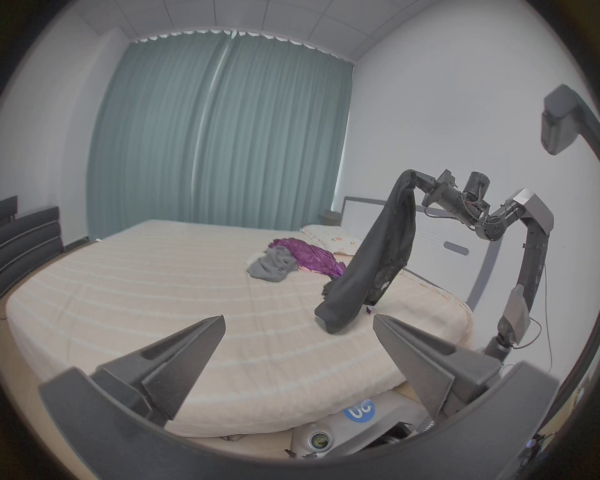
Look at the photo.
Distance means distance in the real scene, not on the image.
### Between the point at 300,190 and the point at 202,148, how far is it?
Roughly 121.2 cm

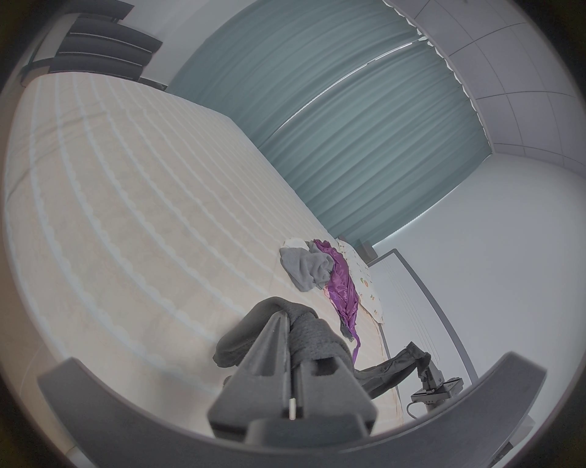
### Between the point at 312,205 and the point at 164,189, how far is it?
Roughly 152.7 cm

